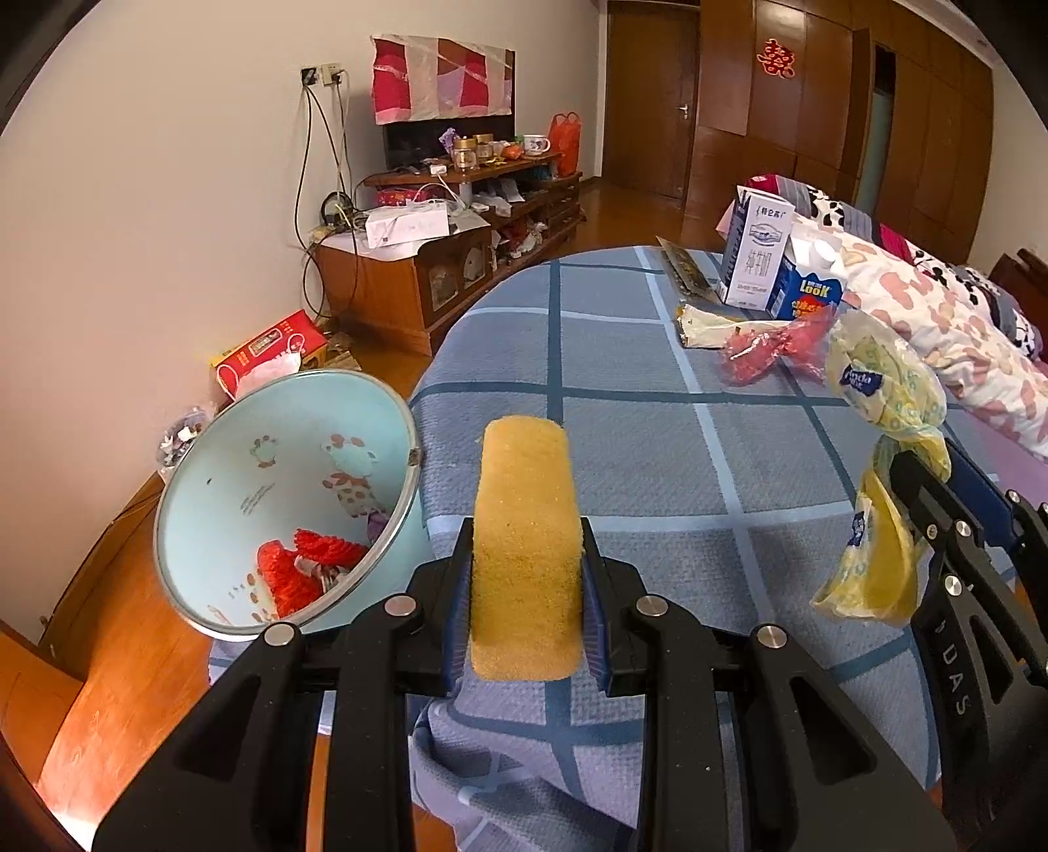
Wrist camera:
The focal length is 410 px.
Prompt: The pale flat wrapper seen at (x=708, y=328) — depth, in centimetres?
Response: 32.3 centimetres or so.

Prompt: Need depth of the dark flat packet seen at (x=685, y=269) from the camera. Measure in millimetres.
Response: Looks like 397 millimetres.

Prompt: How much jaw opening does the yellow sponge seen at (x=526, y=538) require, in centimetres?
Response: It's about 2.8 centimetres across.

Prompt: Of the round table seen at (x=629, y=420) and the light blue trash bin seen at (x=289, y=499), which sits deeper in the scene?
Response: The light blue trash bin, it's more distant.

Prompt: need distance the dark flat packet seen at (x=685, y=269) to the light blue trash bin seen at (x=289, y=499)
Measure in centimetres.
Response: It's about 48.0 centimetres.

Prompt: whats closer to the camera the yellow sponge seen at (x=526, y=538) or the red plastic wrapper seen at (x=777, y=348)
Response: Should be the yellow sponge.

